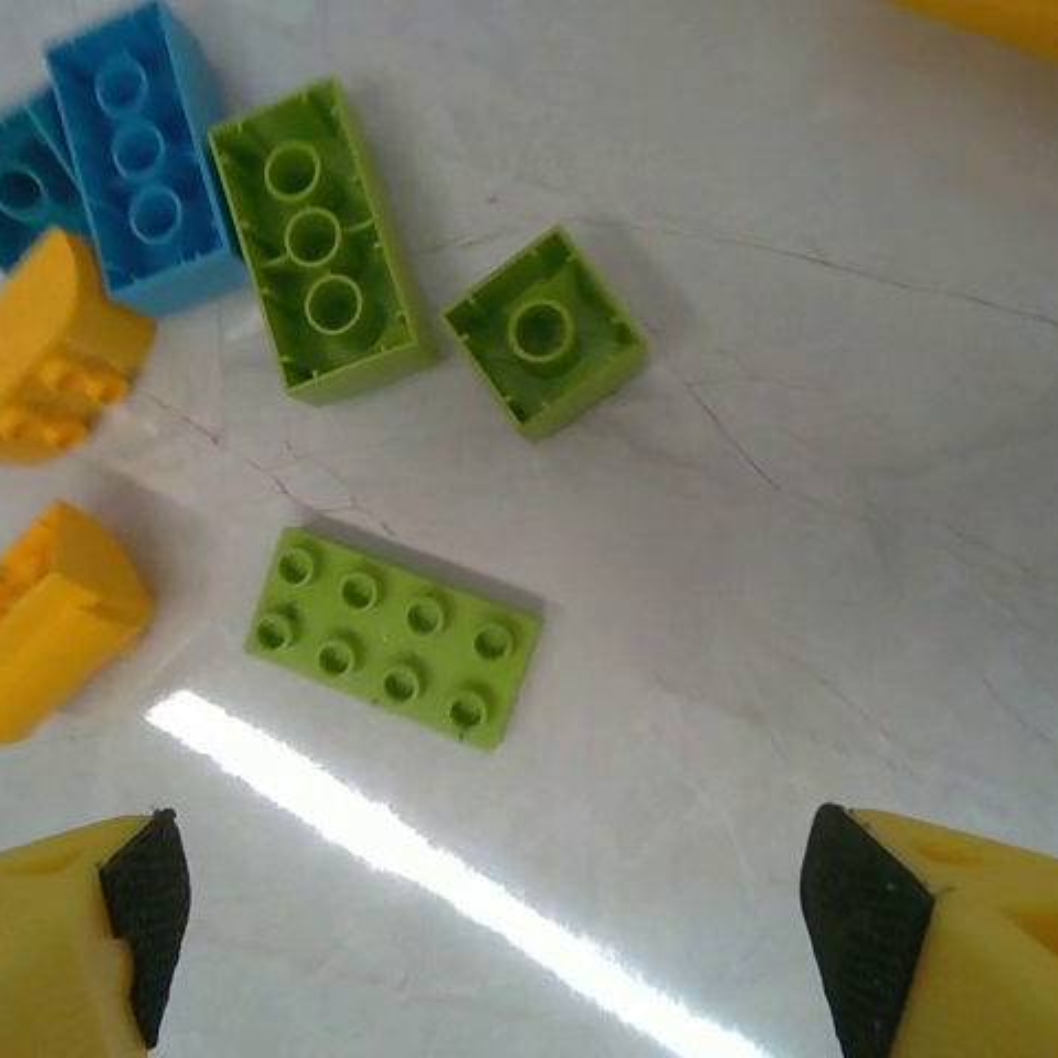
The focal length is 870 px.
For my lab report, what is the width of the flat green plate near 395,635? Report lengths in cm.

The flat green plate near 395,635: about 3.1cm.

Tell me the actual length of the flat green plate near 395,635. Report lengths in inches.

Probably 2.5in.

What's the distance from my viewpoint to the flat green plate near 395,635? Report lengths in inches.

Its depth is about 7.7in.

